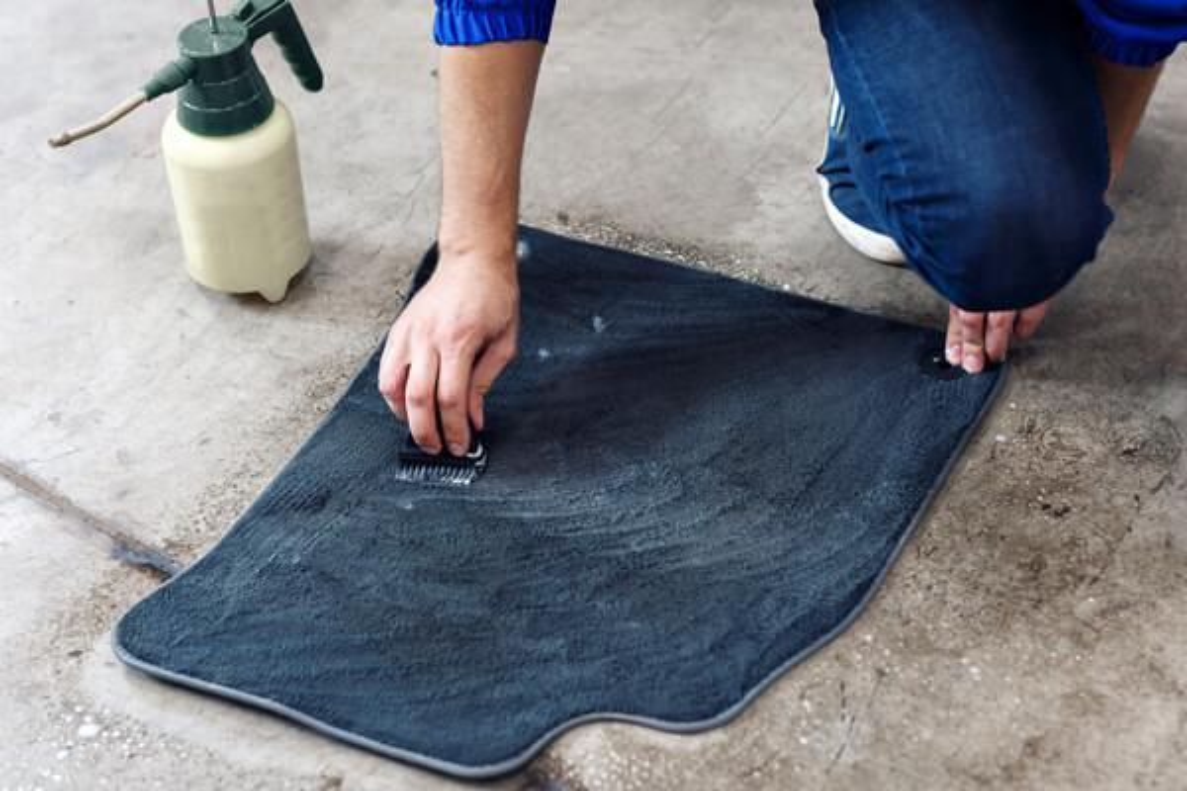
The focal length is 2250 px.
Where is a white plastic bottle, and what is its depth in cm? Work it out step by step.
Position in the image: (240, 204)
Opposite edges: (222, 137), (270, 301)
Size in the image = √((270 − 222)² + (301 − 137)²) = 171 px
Actual size ≈ 14.5 cm
Depth = focal length × actual size ÷ size in the image = 2250 × 14.5 ÷ 171 = 190.8 cm
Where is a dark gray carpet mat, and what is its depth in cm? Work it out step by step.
Position in the image: (578, 521)
Opposite edges: (157, 675), (1000, 372)
Size in the image = √((1000 − 157)² + (675 − 372)²) = 896 px
Actual size ≈ 70.2 cm
Depth = focal length × actual size ÷ size in the image = 2250 × 70.2 ÷ 896 = 176.3 cm
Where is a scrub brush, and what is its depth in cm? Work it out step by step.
Position in the image: (442, 463)
Opposite edges: (396, 465), (485, 461)
Size in the image = √((485 − 396)² + (465 − 461)²) = 89 px
Actual size ≈ 7.2 cm
Depth = focal length × actual size ÷ size in the image = 2250 × 7.2 ÷ 89 = 182.0 cm
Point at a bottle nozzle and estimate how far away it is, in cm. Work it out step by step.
Position in the image: (133, 101)
Opposite edges: (54, 147), (192, 64)
Size in the image = √((192 − 54)² + (147 − 64)²) = 161 px
Actual size ≈ 13.2 cm
Depth = focal length × actual size ÷ size in the image = 2250 × 13.2 ÷ 161 = 184.5 cm
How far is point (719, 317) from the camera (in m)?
1.972
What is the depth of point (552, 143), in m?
2.187
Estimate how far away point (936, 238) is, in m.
1.797
